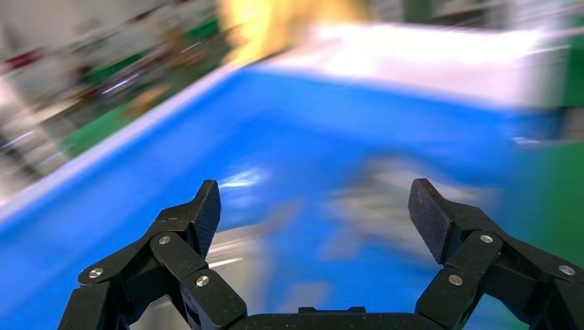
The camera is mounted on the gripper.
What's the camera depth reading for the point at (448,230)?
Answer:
11.8 cm
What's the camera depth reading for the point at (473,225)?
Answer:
11.3 cm
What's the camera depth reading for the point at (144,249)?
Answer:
10.5 cm
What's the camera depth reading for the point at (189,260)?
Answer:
9.6 cm
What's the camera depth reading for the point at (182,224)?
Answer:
11.6 cm
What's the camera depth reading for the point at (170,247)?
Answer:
10.2 cm
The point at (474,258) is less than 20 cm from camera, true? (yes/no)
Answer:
yes
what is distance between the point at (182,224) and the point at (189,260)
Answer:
2.4 cm
